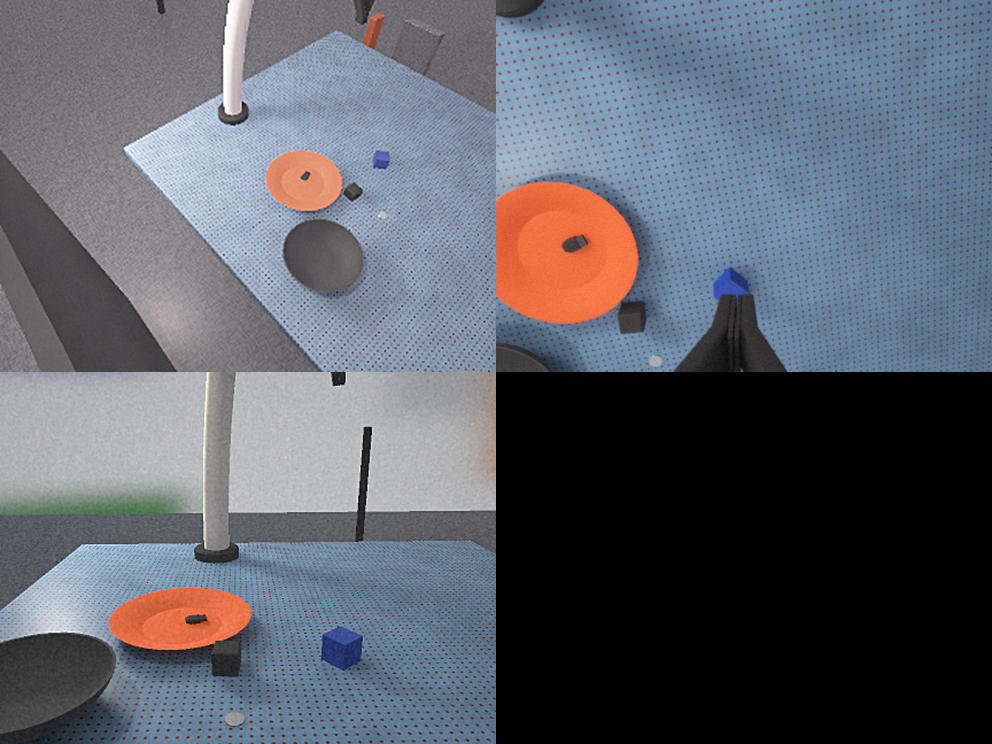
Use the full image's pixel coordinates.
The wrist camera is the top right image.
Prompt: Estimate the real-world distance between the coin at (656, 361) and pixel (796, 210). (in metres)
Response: Around 0.286 m.

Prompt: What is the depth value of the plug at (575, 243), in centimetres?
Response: Depth: 47.0 cm.

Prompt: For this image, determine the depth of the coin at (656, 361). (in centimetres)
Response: Close to 54.0 cm.

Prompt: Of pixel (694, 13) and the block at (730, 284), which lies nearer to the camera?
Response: Pixel (694, 13) is closer.

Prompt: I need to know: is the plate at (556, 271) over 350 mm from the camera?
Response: Yes.

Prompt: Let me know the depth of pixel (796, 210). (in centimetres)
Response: Maybe 49.3 cm.

